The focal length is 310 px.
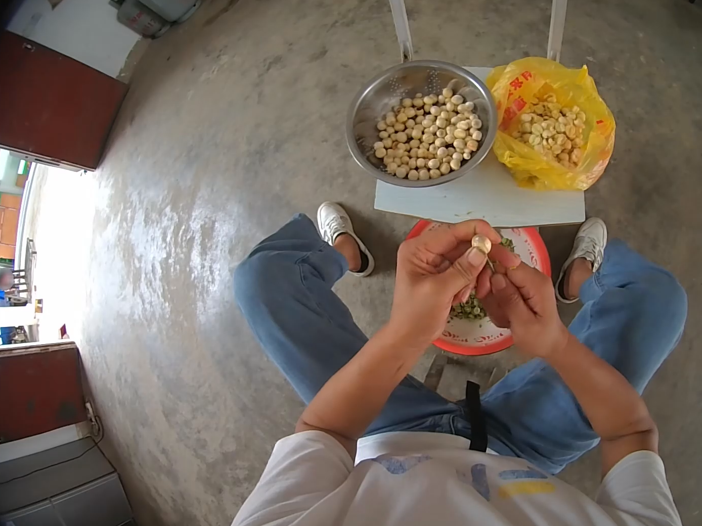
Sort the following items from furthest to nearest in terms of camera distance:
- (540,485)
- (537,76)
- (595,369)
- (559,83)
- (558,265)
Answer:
(558,265) > (537,76) > (559,83) > (595,369) > (540,485)

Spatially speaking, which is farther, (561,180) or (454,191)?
(454,191)

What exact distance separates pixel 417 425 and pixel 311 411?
6.56 inches

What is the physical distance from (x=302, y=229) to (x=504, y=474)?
547mm

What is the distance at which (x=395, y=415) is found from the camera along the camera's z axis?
1.399 feet

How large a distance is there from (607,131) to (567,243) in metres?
0.416

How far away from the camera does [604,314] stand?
303 millimetres

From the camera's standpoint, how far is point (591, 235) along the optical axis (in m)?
0.574

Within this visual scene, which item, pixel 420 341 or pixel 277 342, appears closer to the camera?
pixel 420 341

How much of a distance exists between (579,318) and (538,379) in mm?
112

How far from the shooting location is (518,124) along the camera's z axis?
1.226 feet

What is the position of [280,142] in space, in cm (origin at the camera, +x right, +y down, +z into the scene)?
(-24.7, -40.2, 96.9)

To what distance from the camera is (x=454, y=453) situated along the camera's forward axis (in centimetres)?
30.1

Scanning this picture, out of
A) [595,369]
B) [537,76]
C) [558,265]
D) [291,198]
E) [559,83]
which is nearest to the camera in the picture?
[595,369]

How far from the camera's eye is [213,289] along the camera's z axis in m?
1.039

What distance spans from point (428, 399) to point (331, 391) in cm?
20.5

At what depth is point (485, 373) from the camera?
2.280 ft

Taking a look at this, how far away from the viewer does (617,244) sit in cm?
40.0

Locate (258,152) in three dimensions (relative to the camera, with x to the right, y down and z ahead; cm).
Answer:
(-33.4, -38.2, 100.4)

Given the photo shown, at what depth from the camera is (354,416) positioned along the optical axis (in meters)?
0.318

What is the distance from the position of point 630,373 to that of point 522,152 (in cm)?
32.4

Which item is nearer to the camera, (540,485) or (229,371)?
(540,485)

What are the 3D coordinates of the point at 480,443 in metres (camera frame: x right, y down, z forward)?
(0.156, 0.231, 0.319)
